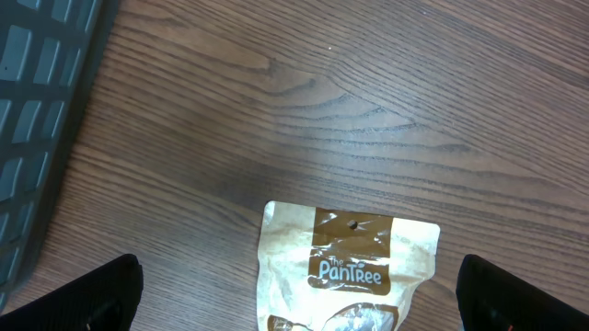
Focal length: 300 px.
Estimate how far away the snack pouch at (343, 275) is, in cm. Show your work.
Physical size ≈ 14.1 cm
Endpoints: (260, 265), (418, 285)
Apparent size = sqrt((418 - 260)^2 + (285 - 265)^2) = 159 px
Distance = focal length * physical size / apparent size = 300 * 14.1 / 159 = 26.6 cm
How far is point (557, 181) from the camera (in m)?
0.268
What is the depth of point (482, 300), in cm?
7.7
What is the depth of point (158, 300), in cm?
26.8
